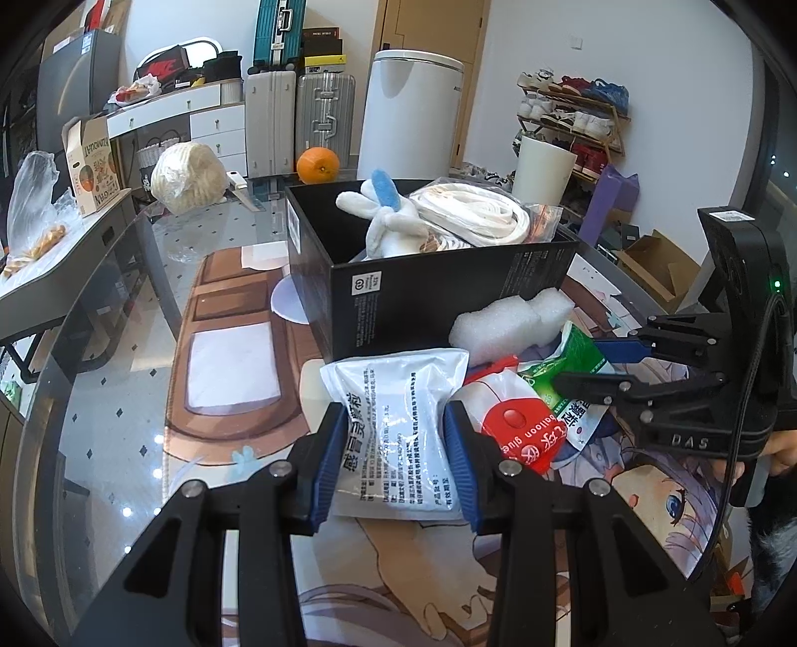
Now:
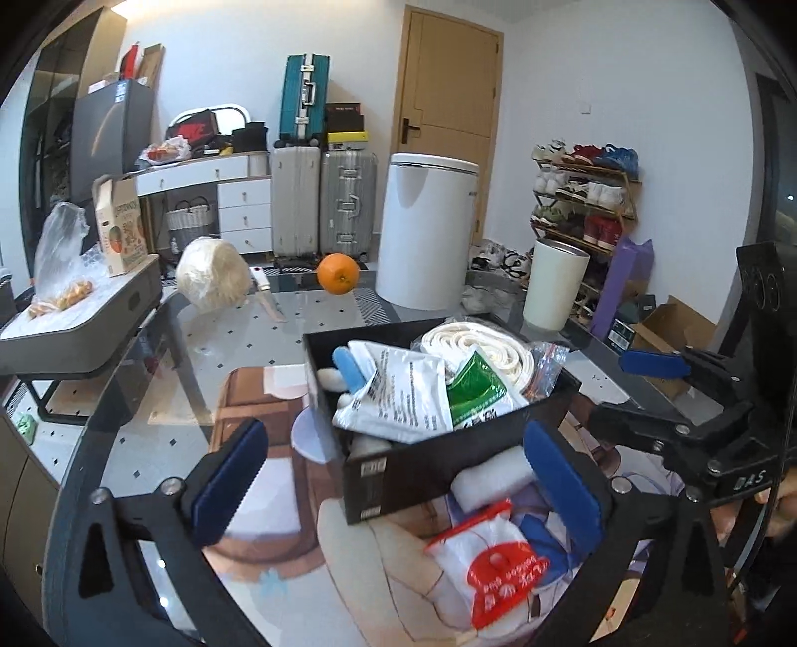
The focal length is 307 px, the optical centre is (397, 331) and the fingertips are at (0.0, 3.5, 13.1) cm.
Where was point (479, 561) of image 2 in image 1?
[493, 416]
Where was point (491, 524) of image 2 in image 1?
[501, 377]
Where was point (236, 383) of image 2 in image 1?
[212, 264]
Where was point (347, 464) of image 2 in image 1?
[337, 268]
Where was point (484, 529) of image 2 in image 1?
[493, 381]
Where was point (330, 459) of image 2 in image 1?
[313, 318]
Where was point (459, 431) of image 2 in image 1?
[460, 251]
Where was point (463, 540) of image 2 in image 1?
[471, 391]
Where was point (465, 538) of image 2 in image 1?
[473, 390]
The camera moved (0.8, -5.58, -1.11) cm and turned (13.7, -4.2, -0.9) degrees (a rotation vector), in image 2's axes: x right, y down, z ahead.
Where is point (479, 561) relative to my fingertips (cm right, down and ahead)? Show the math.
In image 1: (493, 416)
Lens distortion: too large to triangulate
Depth by eye ≈ 12.8 cm
Right of the camera ≈ 4.5 cm
Down from the camera ≈ 12.6 cm
Offset = (right, down, depth) − fingertips = (4.5, 12.6, 12.8) − (0.0, 3.5, 13.1) = (4.5, 9.1, -0.3) cm
Would the fingertips close on that exact spot? no
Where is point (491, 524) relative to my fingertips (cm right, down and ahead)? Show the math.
In image 1: (501, 377)
Lens distortion: too large to triangulate
Depth by eye ≈ 14.9 cm
Right of the camera ≈ 5.6 cm
Down from the camera ≈ 11.5 cm
Offset = (right, down, depth) − fingertips = (5.6, 11.5, 14.9) − (0.0, 3.5, 13.1) = (5.6, 8.0, 1.8) cm
Would the fingertips close on that exact spot? no
